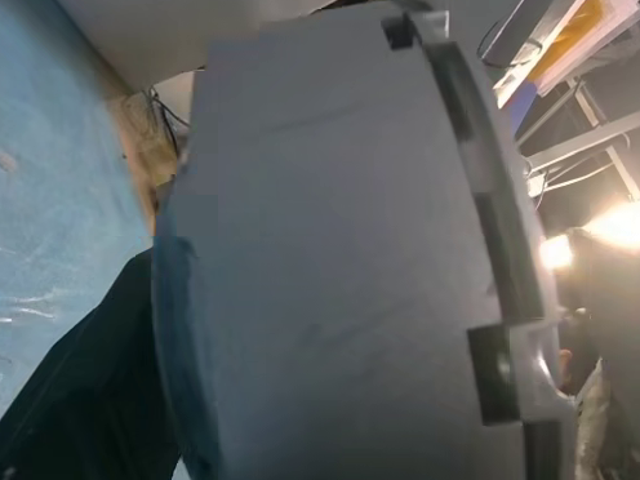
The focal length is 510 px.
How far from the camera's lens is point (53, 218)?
1.073 feet

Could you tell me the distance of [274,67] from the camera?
6.8cm

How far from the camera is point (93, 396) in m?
0.062

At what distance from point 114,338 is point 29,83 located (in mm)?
401

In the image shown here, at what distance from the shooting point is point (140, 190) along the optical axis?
568mm

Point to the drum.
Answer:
[342,269]

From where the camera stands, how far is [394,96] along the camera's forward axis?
6.1cm

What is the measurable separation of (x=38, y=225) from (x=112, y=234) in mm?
119

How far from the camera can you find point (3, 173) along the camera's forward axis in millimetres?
292

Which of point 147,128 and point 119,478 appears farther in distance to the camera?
point 147,128

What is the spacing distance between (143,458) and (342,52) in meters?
0.060

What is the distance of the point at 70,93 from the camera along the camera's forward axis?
0.482m

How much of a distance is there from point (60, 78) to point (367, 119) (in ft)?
1.637

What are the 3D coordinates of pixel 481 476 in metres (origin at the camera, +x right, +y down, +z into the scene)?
(0.018, 0.026, 0.057)

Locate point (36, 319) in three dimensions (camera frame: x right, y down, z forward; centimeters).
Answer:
(-14.1, 4.0, 26.0)

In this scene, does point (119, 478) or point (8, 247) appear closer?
point (119, 478)

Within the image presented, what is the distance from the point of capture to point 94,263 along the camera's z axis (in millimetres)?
360

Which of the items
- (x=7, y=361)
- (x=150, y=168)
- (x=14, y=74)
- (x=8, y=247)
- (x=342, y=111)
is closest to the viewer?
(x=342, y=111)
